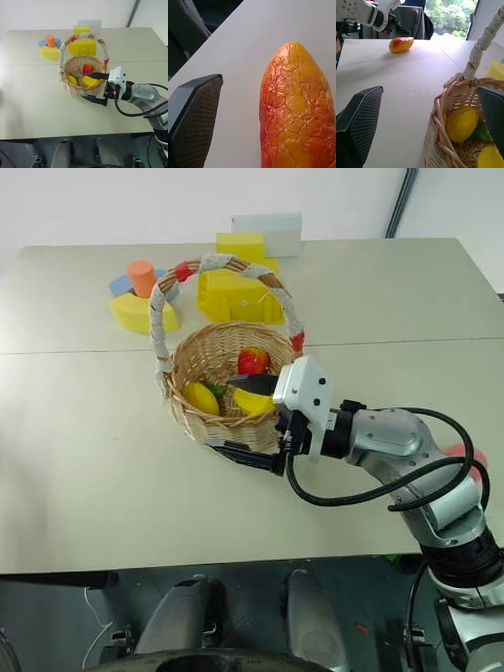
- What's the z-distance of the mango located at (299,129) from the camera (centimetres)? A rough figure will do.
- 12 cm
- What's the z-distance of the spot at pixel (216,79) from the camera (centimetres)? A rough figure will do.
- 10 cm
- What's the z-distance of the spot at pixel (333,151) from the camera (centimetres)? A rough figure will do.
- 11 cm
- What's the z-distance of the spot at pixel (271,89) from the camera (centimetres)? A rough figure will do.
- 14 cm
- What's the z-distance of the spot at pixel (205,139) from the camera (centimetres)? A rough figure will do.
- 8 cm
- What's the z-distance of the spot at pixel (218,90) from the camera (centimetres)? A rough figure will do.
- 10 cm
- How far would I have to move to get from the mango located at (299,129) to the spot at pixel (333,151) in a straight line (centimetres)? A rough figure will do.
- 2 cm
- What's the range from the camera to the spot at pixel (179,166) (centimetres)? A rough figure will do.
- 7 cm
